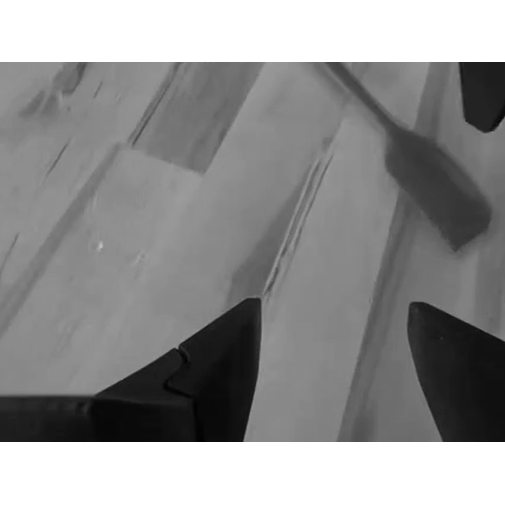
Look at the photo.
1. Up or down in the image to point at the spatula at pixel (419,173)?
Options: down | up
up
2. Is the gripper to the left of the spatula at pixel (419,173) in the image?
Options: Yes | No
Yes
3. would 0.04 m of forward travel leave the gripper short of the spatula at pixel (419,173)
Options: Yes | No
Yes
